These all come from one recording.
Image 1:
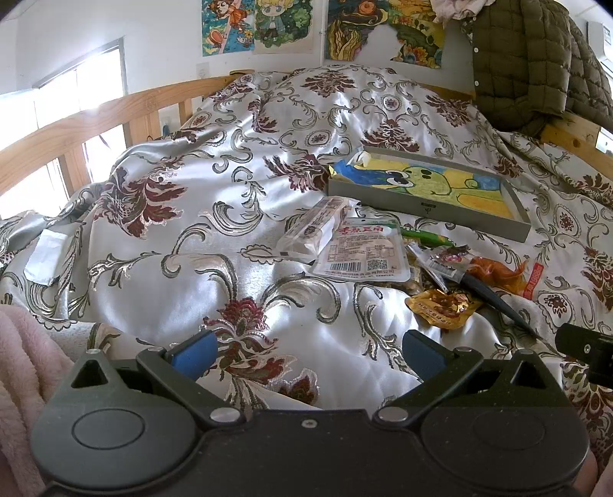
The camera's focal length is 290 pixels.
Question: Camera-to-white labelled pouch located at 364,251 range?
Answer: 31.5 cm

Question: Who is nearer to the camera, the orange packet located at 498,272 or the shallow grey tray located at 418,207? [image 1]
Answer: the orange packet

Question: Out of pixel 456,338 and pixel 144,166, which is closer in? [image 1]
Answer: pixel 456,338

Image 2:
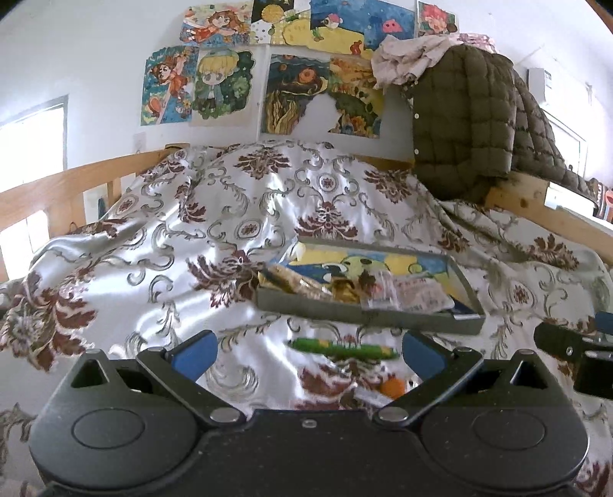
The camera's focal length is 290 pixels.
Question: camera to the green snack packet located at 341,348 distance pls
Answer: 34.6 cm

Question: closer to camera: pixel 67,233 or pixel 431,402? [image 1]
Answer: pixel 431,402

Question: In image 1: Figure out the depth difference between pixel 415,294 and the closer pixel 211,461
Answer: 24.8 cm

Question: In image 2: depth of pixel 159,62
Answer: 90.3 cm

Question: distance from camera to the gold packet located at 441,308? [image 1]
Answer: 27.3 cm

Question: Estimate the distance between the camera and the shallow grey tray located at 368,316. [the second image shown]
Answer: 39.4 cm

